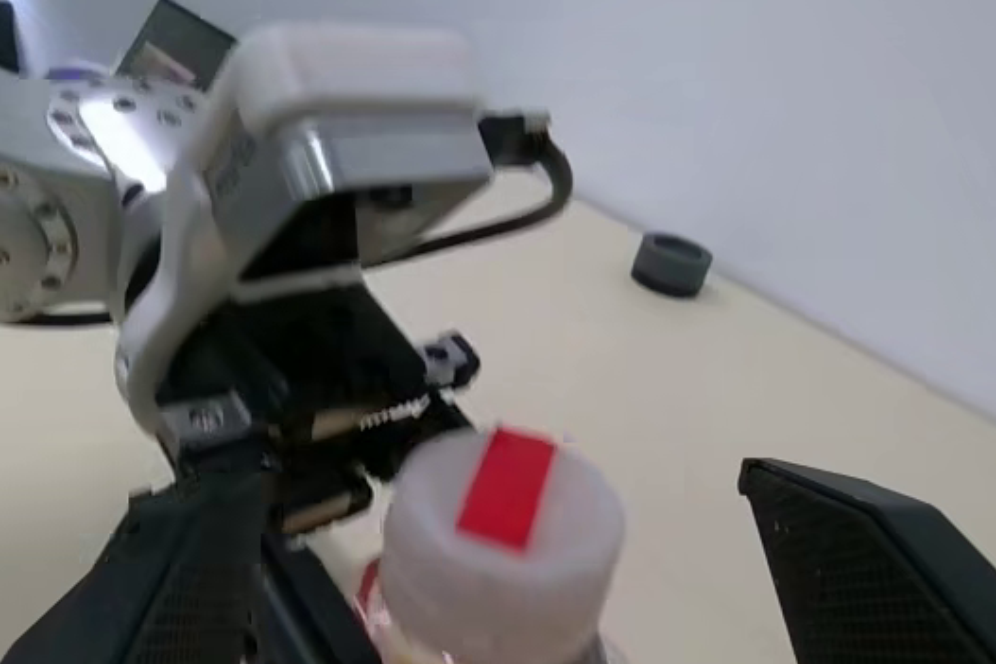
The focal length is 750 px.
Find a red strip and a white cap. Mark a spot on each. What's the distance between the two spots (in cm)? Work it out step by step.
Red strip: pixel (499, 511), depth ≈ 11.9 cm
White cap: pixel (507, 610), depth ≈ 11.1 cm
Gap in the image plane ≈ 1.4 cm
Depth gap = 11.9 − 11.1 = 0.8 cm
Total distance = √(gap in the image plane² + depth gap²) = √(1.4² + 0.8²) = 1.6 cm
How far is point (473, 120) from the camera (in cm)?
13.2
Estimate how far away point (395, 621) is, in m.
0.121
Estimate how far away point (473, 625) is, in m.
0.113
